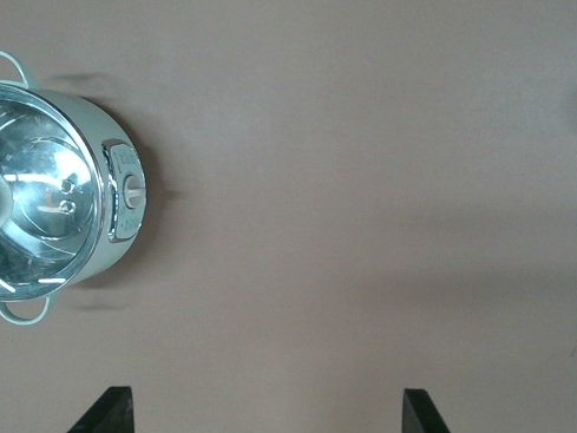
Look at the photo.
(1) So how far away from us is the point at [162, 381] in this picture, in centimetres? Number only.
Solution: 66.7
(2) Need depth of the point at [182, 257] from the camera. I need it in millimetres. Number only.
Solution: 640
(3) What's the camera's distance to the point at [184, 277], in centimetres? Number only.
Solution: 64.3
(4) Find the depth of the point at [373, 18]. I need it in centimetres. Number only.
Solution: 58.2
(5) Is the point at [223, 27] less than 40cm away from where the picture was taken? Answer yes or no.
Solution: no
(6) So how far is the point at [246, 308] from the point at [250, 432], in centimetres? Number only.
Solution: 19.4
